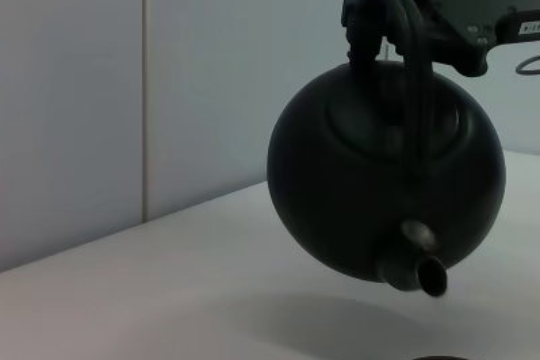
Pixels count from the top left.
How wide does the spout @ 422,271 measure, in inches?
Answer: 0.6 inches.
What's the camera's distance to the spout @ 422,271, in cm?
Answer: 36.8 centimetres.
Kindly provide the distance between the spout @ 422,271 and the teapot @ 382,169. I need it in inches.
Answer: 2.0 inches.
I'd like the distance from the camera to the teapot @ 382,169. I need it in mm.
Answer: 391 millimetres.
